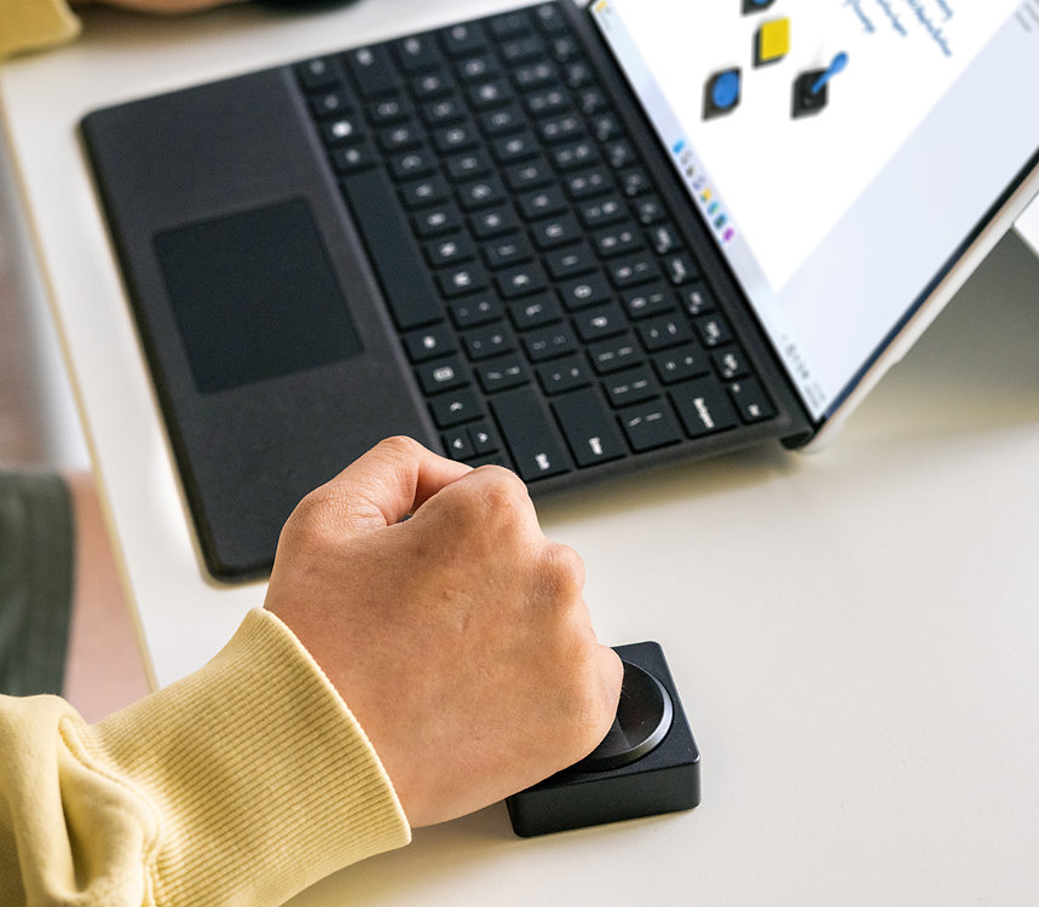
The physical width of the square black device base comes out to five centimetres.
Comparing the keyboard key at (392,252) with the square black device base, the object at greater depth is the keyboard key.
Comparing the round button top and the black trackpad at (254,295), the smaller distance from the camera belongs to the round button top.
